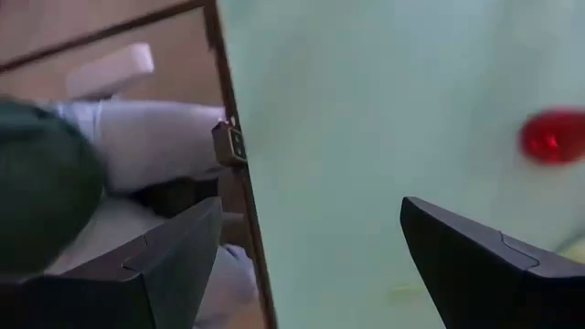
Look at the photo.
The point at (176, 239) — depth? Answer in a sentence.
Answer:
It's 2.8 inches away.
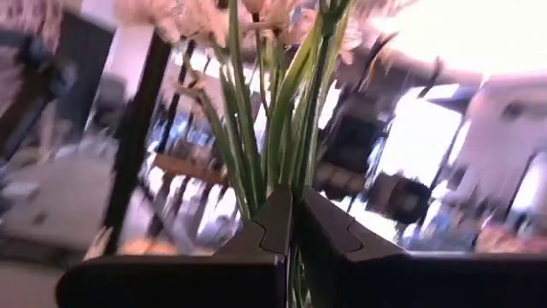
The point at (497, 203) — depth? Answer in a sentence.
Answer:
It's 135.4 inches away.
